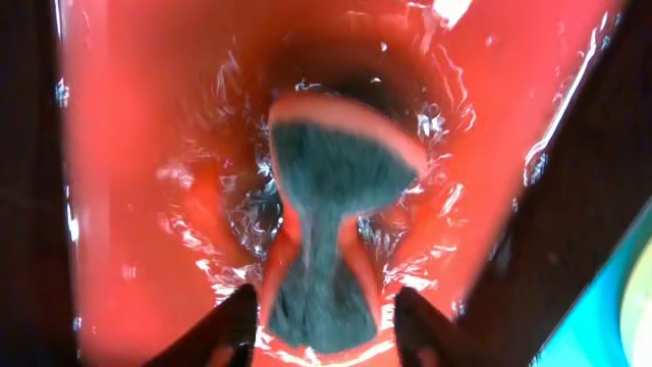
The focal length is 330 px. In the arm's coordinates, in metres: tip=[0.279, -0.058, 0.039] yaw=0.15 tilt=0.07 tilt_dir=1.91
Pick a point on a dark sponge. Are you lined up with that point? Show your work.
Dark sponge: at (336, 163)
Where the gripper would land: (325, 265)
Error right in the image: about 0.003 m
Error up in the image: about 0.038 m
Image right, in the arm's axes = (cos(yaw), sin(yaw)) = (cos(0.15), sin(0.15)) = (0.989, 0.149)
Image up, in the arm's axes = (-sin(yaw), cos(yaw)) = (-0.149, 0.989)
Move = error right * image right + error up * image up = 0.003 * (0.989, 0.149) + 0.038 * (-0.149, 0.989) = (-0.003, 0.038) m
Goal = tip + move = (0.279, -0.058) + (-0.003, 0.038) = (0.276, -0.020) m
Length of the move = sqrt((-0.003)^2 + 0.038^2) = 0.038 m
Lined up (within 0.02 m)? 0.038 >= 0.02, so no
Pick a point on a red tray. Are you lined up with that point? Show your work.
Red tray: at (132, 153)
Where the gripper would land: (325, 265)
Error right in the image: about -0.072 m
Error up in the image: about 0.031 m
Image right, in the arm's axes = (cos(yaw), sin(yaw)) = (cos(0.15), sin(0.15)) = (0.989, 0.149)
Image up, in the arm's axes = (-sin(yaw), cos(yaw)) = (-0.149, 0.989)
Move = error right * image right + error up * image up = -0.072 * (0.989, 0.149) + 0.031 * (-0.149, 0.989) = (-0.076, 0.020) m
Goal = tip + move = (0.279, -0.058) + (-0.076, 0.020) = (0.203, -0.038) m
Length of the move = sqrt((-0.076)^2 + 0.020^2) = 0.079 m
Lined up (within 0.02 m)? 0.079 >= 0.02, so no
